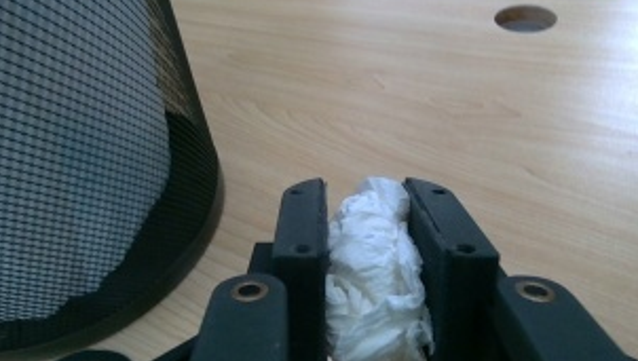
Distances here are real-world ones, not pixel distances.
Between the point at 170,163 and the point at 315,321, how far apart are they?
21.3 cm

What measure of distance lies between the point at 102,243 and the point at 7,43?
0.112 meters

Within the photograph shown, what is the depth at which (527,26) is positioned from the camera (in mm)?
406

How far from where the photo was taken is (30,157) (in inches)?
7.51

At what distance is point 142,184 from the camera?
0.253 metres

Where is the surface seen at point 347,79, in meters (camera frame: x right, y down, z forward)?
(0.023, -0.080, 0.366)

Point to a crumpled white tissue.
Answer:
(374, 277)

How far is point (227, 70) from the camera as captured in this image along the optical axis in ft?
1.331

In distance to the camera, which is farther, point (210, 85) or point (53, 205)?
point (210, 85)

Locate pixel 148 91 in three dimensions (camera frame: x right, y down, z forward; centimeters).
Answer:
(-8.5, -4.5, 23.2)

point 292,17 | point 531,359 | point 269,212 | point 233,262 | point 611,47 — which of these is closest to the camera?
point 531,359

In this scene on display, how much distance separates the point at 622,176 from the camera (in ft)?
0.836

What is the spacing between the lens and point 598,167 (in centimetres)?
26.2

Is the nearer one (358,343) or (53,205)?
(358,343)

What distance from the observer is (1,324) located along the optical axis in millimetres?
226

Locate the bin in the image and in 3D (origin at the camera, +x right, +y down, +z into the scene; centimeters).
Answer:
(13, 138), at (-12.0, -1.7, 18.2)

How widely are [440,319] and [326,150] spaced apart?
23.7 cm

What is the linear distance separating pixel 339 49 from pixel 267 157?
142 mm

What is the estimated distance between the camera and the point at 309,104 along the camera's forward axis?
350 millimetres
